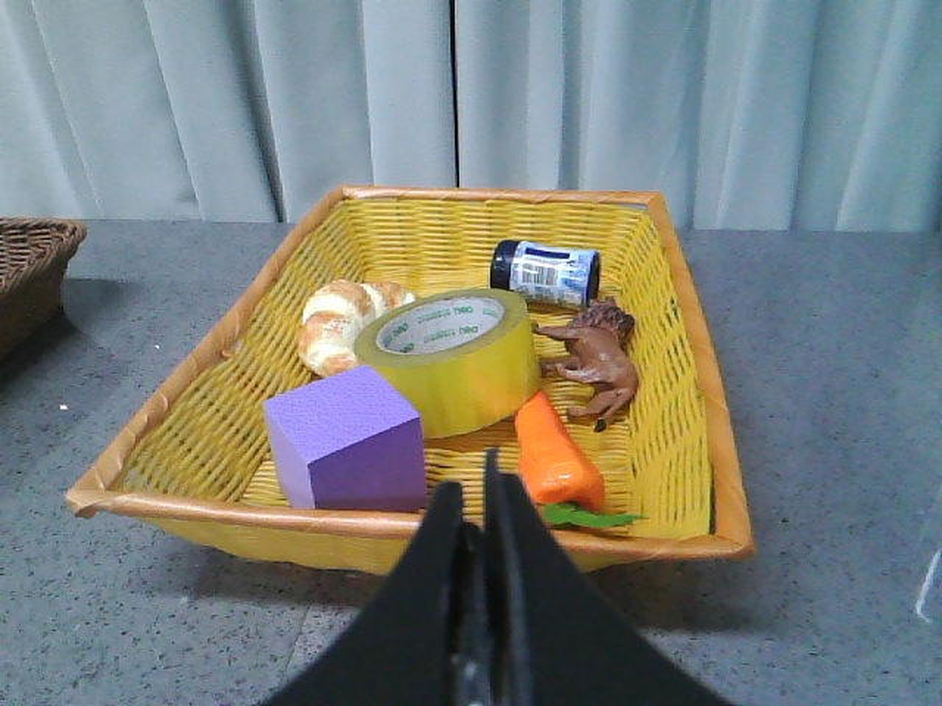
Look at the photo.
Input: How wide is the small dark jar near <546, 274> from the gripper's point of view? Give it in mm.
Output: About 43 mm.
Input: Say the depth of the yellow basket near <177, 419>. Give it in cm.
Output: I'd say 38.3 cm.
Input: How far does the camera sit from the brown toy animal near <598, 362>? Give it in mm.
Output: About 461 mm from the camera.
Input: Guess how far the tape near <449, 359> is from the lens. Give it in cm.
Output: About 39.8 cm from the camera.
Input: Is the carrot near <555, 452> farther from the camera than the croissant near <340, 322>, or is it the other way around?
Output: The croissant, it's more distant.
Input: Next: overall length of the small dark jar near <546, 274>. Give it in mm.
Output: It's 84 mm long.
